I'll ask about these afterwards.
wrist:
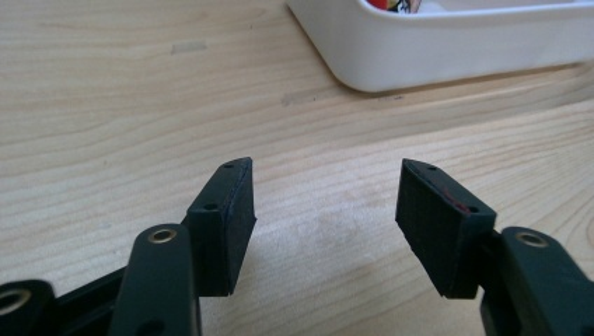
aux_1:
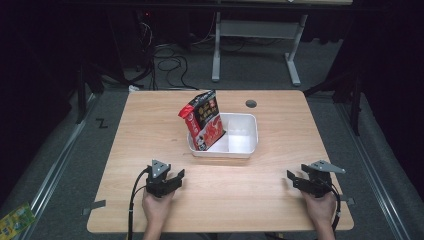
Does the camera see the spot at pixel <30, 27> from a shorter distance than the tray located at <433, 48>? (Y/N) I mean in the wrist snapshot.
N

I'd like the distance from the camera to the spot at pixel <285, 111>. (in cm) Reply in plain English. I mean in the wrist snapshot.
Its depth is about 16.1 cm.

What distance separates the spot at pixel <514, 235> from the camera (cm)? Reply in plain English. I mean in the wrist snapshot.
The spot at pixel <514, 235> sits about 6.6 cm away.

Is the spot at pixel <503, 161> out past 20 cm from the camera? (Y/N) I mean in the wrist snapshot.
N

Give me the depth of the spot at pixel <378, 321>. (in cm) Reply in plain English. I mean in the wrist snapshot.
I'd say 10.4 cm.

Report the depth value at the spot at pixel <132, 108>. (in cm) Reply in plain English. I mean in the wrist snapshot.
15.1 cm or so.

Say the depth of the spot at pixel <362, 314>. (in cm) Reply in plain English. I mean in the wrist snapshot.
Its depth is about 10.5 cm.

